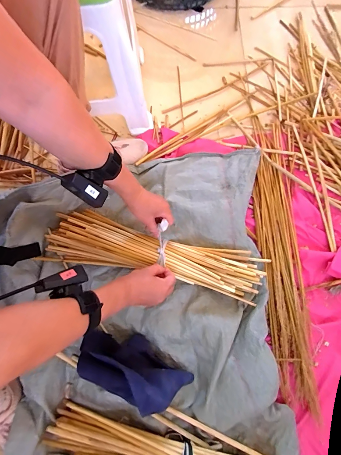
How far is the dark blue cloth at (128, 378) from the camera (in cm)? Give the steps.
Endpoints: (83, 338), (175, 396)
Physical span ≈ 21.5 cm
Apparent span = √((175 - 83)² + (396 - 338)²) = 109 px
Focal length ≈ 250 px
Distance = focal length · physical span / apparent span = 250 · 21.5 / 109 = 49.3 cm
